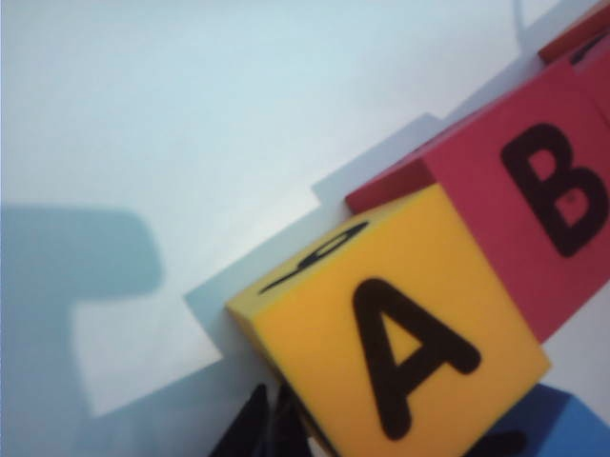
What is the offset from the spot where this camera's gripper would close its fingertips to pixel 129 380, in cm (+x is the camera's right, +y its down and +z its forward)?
(-4.1, 0.4, 2.5)

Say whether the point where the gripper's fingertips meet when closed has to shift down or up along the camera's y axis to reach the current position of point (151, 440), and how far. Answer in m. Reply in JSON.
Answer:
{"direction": "down", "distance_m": 0.020}

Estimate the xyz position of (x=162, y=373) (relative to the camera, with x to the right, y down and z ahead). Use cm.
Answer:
(-4.2, 4.0, 12.2)

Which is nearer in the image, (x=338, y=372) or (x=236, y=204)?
(x=338, y=372)

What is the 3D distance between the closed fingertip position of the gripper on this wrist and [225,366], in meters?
0.036

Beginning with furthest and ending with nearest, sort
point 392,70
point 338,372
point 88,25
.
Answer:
point 392,70 > point 88,25 > point 338,372

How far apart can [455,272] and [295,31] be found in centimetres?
9.8

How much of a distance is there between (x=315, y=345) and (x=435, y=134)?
101 mm

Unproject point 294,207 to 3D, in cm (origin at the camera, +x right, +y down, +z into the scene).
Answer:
(-0.6, -0.7, 13.7)

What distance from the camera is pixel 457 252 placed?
0.294 ft

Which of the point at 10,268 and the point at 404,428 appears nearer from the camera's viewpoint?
the point at 404,428

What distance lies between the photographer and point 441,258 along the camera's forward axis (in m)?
0.089

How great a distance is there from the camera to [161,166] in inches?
5.03

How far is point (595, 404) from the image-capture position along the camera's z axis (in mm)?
159

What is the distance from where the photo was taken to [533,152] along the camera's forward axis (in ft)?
0.321

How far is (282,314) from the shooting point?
80 millimetres

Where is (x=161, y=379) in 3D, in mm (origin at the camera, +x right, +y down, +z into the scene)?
(-42, 42, 122)

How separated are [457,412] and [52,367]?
102 mm

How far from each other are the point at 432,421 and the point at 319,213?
0.072 m

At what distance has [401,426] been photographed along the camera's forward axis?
0.082 metres

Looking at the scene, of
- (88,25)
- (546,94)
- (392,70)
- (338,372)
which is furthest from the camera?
(392,70)

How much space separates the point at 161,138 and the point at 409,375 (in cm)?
9.5

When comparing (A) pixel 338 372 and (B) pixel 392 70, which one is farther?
(B) pixel 392 70

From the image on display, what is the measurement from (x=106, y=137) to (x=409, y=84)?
3.95 inches

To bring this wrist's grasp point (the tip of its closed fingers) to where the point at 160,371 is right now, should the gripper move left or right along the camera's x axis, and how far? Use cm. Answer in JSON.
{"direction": "left", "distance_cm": 3.4}

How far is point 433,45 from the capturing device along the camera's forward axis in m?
0.157

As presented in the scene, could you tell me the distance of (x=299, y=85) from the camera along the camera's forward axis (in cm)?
14.2
